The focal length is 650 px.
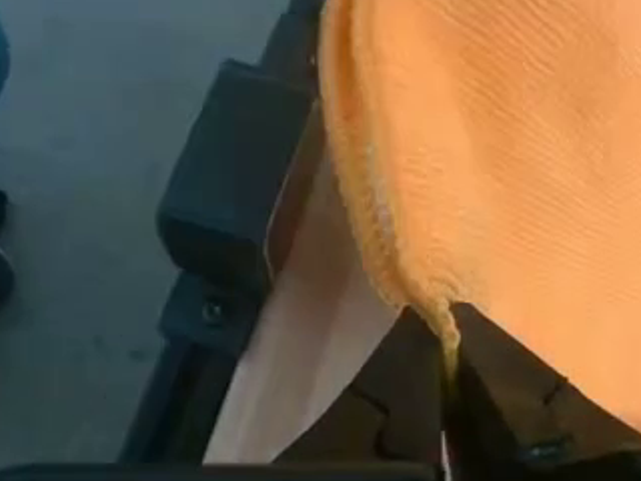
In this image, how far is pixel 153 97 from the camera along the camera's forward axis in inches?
42.00

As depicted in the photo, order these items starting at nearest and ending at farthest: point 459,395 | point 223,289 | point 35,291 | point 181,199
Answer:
point 459,395, point 181,199, point 223,289, point 35,291

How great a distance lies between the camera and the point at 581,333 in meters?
0.179

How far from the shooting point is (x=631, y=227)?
18.9 centimetres

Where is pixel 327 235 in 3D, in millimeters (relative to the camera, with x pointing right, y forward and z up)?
(3, 204, 2)

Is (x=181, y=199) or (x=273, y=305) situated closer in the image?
(x=181, y=199)

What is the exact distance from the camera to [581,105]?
0.171m

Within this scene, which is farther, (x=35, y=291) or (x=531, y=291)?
(x=35, y=291)

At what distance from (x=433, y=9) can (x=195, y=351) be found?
0.371 feet

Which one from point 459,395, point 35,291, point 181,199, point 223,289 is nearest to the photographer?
point 459,395

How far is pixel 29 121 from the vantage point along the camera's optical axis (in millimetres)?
1039

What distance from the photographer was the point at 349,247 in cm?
20.3

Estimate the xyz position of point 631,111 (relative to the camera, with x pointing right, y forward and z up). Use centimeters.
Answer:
(9.1, 18.3, 3.8)

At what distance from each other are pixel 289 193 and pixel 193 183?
0.078ft

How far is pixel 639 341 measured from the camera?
7.44 inches

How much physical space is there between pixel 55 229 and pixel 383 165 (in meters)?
0.971

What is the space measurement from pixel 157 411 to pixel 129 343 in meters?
0.819

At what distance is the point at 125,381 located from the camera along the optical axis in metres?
0.948

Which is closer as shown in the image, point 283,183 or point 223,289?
point 283,183

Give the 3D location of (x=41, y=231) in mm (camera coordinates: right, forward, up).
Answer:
(-413, 996, 14)

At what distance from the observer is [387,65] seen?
4.83 inches

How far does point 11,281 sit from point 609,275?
95.1 centimetres

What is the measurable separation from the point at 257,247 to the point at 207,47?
102.3 centimetres
